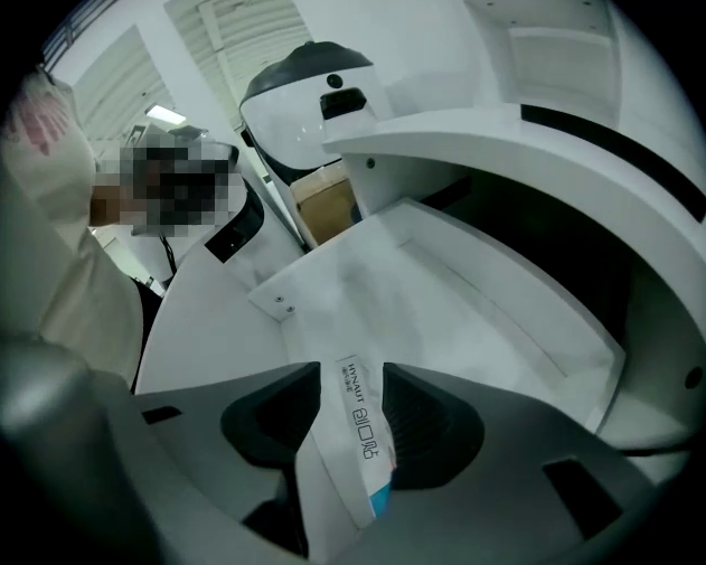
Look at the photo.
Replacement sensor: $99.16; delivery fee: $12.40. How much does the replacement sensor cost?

$99.16

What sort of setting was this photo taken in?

It is a bright indoor space with white walls and curved white furniture or equipment.

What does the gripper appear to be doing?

Picking up or placing a small packet

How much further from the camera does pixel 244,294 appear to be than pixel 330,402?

About 5.2 centimetres

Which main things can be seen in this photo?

Gripper jaws, a slim labelled packet, an open white compartment, a person, white furniture or equipment

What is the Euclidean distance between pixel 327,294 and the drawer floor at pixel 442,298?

About 17.7 centimetres

